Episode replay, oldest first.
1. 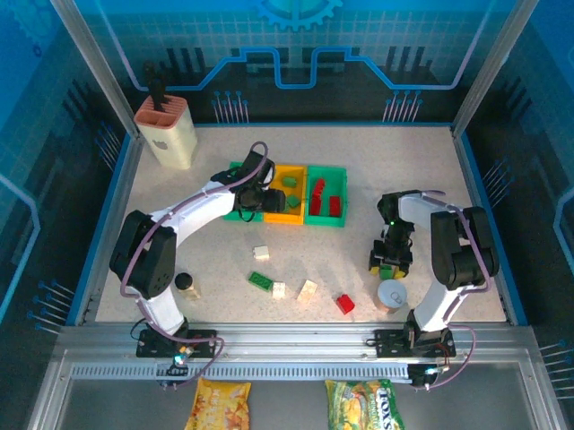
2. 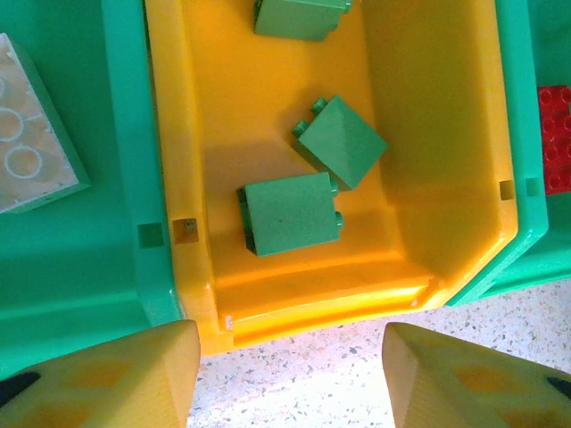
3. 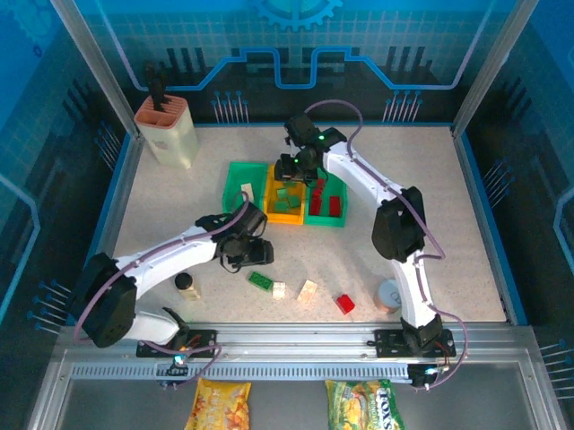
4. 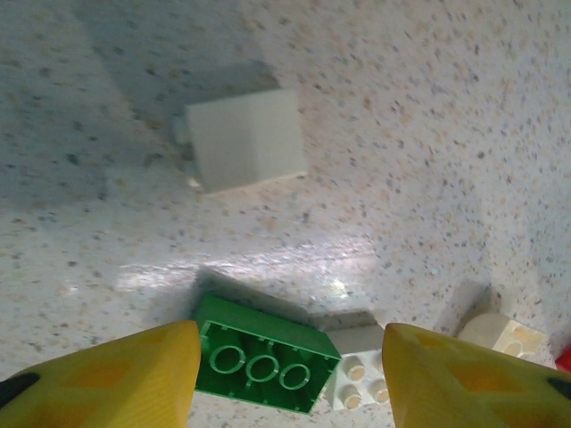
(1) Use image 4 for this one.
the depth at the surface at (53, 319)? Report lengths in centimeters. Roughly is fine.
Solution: Looks like 14 centimeters.
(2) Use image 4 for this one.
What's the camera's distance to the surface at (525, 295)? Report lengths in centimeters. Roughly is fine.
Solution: The surface at (525, 295) sits about 21 centimeters away.
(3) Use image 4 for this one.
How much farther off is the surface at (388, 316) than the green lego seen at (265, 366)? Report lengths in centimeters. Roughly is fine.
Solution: It's 4 centimeters farther away.
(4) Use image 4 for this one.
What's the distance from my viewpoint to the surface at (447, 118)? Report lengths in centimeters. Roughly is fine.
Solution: The surface at (447, 118) sits about 16 centimeters away.
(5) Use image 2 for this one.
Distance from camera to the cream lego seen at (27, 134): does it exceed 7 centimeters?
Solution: Yes.
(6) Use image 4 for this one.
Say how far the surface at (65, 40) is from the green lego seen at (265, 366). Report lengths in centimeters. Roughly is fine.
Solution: Close to 14 centimeters.
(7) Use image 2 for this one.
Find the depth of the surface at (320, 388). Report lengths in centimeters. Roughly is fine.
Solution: 19 centimeters.
